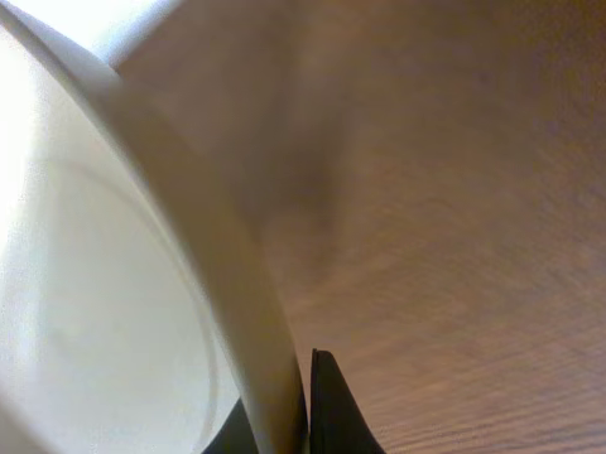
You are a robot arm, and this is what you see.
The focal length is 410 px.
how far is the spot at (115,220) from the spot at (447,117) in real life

18.9 centimetres.

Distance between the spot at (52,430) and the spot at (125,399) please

3.5 centimetres.

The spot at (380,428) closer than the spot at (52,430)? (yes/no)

No.

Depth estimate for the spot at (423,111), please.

24.2 centimetres.

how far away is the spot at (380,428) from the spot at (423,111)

18.4 centimetres.

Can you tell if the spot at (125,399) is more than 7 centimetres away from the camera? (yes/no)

Yes.

